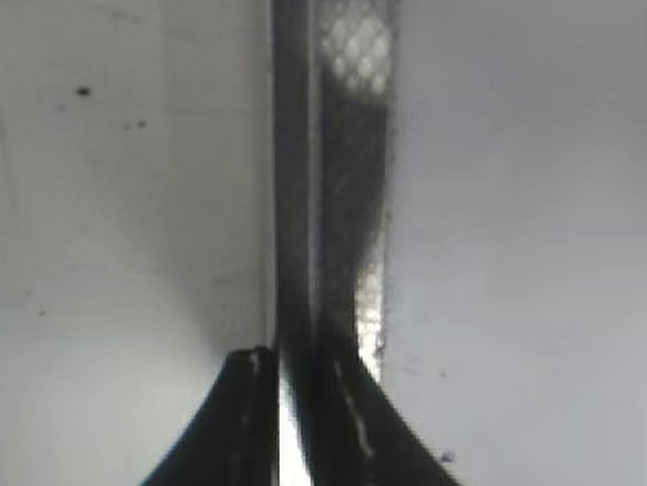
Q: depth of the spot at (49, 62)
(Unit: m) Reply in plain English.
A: The depth of the spot at (49, 62) is 0.106 meters.
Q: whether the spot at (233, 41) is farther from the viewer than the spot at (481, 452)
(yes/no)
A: No
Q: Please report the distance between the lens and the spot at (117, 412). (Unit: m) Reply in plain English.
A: The camera is separated from the spot at (117, 412) by 0.130 meters.
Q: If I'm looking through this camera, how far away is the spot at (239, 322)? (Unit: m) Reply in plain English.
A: The camera's distance to the spot at (239, 322) comes out to 0.128 meters.
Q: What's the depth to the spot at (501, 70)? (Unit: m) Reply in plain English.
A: The range from the camera to the spot at (501, 70) is 0.116 meters.
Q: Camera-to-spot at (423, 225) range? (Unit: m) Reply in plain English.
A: The spot at (423, 225) has a depth from the camera of 0.124 meters.
